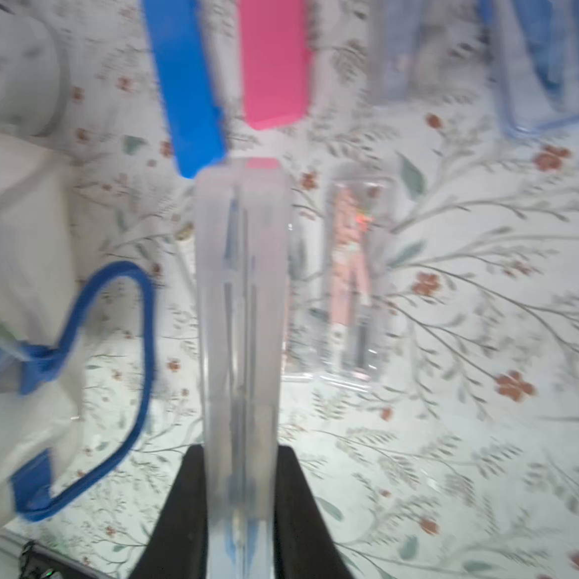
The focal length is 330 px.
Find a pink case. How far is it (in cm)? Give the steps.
Position in the image: (276, 55)
Endpoints: (241, 57), (309, 53)
Span in pixels = sqrt((309 - 241)**2 + (57 - 53)**2) = 68 px
Actual span ~ 5.1 cm
Depth = focal length * actual span / span in pixels = 330 * 5.1 / 68 = 24.7 cm
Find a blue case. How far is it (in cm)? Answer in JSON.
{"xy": [193, 113], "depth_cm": 27.9}
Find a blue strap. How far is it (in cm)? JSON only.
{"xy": [33, 506], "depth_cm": 26.3}
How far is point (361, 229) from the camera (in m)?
0.240
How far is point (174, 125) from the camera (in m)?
0.289
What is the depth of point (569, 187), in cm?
18.5
